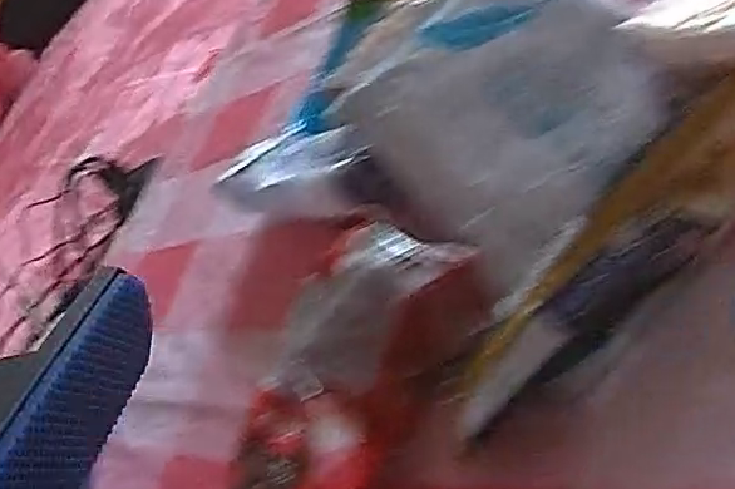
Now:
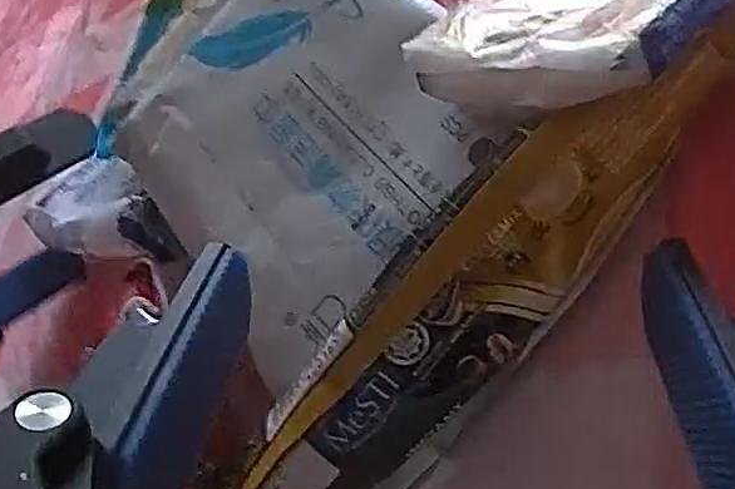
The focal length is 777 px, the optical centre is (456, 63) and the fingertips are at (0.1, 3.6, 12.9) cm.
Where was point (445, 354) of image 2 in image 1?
[650, 245]
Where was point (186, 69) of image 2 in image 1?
[414, 51]
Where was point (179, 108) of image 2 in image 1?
[412, 79]
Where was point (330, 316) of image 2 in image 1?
[553, 226]
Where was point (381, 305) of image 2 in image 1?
[596, 216]
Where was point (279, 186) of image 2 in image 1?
[506, 132]
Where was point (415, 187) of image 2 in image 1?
[626, 128]
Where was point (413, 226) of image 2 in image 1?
[624, 156]
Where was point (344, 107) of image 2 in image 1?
[561, 74]
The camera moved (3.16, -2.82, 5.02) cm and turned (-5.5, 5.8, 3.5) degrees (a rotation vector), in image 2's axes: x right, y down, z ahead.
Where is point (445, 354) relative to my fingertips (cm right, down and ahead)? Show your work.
Match in image 1: (650, 245)
Lens distortion: small
With the camera's turn undone = (650, 245) rotated by (5.5, -5.8, -3.5) degrees = (574, 156)
Parallax in y = 156 - 354 = -198 px
Pixels from centre = 156 - 63 = 93 px
Depth = (focal length * move down - pixels from centre * move ahead) / parallax = (777 * (-2.82) - 93 * 5.02) / (-198) = (-2191.14 - 466.86) / (-198) = -2658 / (-198) = 13.4 cm
Right of the camera ~ -0.2 cm
Down from the camera ~ 5.3 cm
From the fingertips = (right, down, depth) - fingertips = (-0.2, 5.3, 13.4) - (0.1, 3.6, 12.9) = (-0.3, 1.7, 0.5) cm
Between the fingers? maybe
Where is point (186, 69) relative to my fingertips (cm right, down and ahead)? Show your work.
Match in image 1: (414, 51)
Lens distortion: too large to triangulate
Depth ~ 19.5 cm
Right of the camera ~ -7.1 cm
Down from the camera ~ 0.2 cm
From the fingertips = (right, down, depth) - fingertips = (-7.1, 0.2, 19.5) - (0.1, 3.6, 12.9) = (-7.2, -3.4, 6.6) cm
Between the fingers? no
